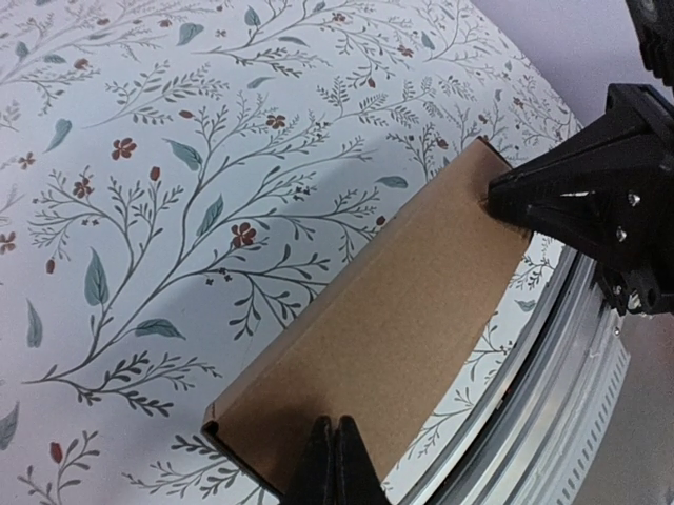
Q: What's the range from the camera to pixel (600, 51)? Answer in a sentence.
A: That's 38.8 centimetres.
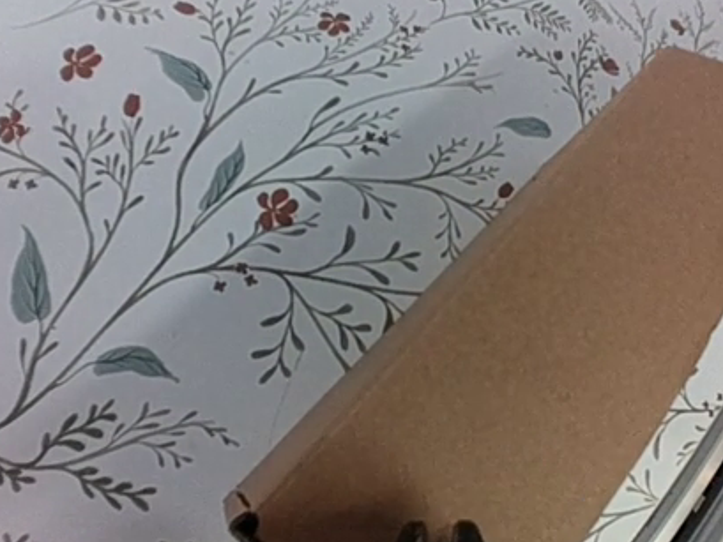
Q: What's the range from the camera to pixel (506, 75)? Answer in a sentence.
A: That's 25.5 centimetres.
